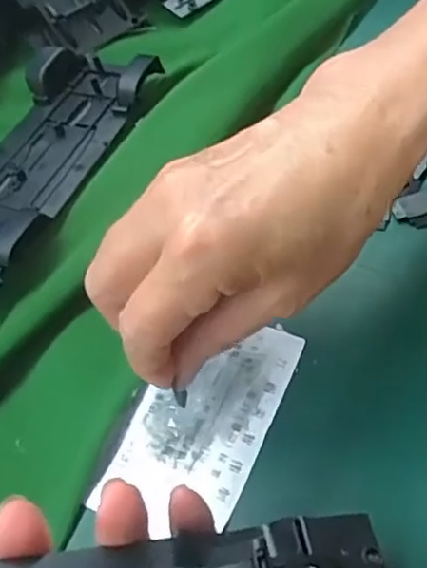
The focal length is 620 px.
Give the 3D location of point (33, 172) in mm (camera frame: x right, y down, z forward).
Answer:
(-98, -62, 336)

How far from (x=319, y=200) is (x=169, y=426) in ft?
0.409

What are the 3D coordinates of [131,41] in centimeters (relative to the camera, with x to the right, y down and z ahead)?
(-5.5, -16.3, 40.3)

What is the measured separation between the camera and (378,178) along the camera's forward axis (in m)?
0.205

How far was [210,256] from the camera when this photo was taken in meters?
0.189

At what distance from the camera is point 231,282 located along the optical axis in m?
0.196

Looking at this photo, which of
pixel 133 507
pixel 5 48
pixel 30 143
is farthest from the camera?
pixel 5 48

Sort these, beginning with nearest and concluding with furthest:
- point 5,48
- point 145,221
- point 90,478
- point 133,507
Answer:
point 133,507, point 145,221, point 90,478, point 5,48

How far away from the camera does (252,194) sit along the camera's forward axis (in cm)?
19.3

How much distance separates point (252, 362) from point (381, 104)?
0.126m

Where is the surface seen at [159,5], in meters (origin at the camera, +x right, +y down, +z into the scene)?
(-0.037, -0.191, 0.407)

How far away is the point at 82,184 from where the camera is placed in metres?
0.328

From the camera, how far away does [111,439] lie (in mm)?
268

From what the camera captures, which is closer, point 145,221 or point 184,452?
point 145,221

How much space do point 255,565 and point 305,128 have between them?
13.5cm

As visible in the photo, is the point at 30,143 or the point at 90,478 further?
the point at 30,143

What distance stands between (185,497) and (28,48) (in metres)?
0.327

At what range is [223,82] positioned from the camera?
0.351 metres

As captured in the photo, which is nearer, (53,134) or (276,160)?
(276,160)

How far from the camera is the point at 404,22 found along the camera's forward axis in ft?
0.760

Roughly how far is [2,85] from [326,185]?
0.959ft

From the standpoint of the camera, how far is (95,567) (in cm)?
18.3

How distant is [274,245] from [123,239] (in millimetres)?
54
